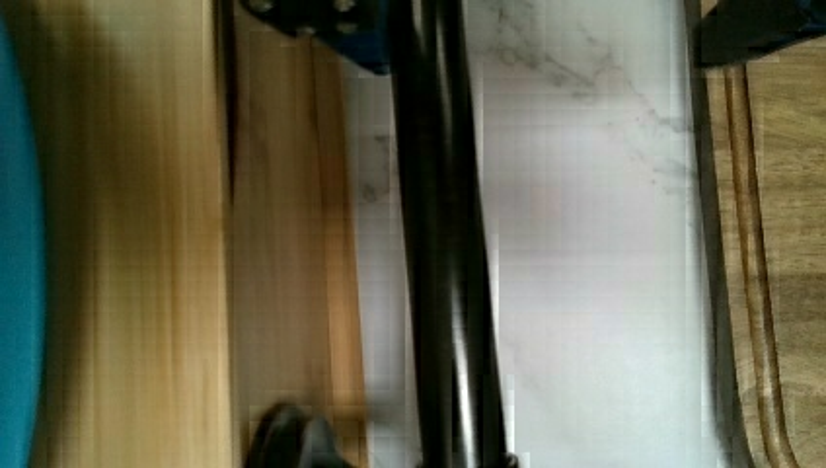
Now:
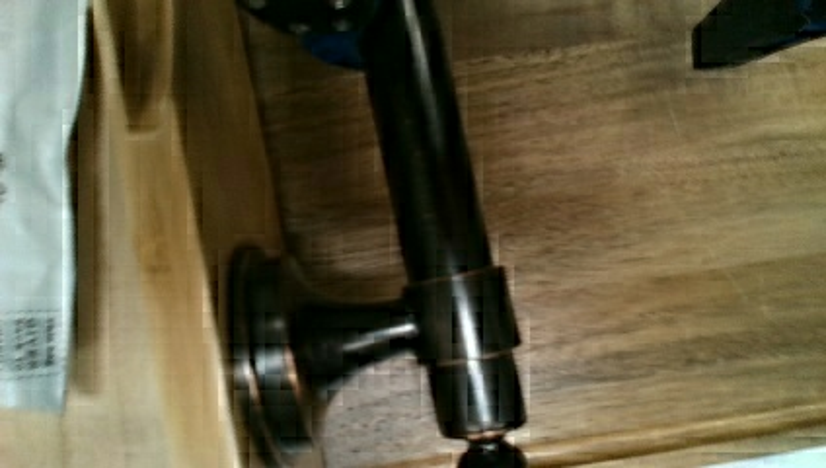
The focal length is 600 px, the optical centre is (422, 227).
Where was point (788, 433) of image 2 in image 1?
out of view
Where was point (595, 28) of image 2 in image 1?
out of view
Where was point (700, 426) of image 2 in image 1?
out of view
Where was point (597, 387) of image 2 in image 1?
out of view
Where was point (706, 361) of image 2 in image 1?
out of view
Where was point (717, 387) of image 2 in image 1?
out of view
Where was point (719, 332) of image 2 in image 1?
out of view
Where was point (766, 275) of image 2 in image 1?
out of view
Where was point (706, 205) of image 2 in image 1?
out of view
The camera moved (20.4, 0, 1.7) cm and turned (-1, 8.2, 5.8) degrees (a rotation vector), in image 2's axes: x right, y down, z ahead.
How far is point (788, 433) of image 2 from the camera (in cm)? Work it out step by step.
Match in image 1: out of view, so can't triangulate
Estimated depth ≈ 20.6 cm
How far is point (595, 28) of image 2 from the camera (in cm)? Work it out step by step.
Match in image 1: out of view, so can't triangulate
Estimated depth ≈ 22.0 cm
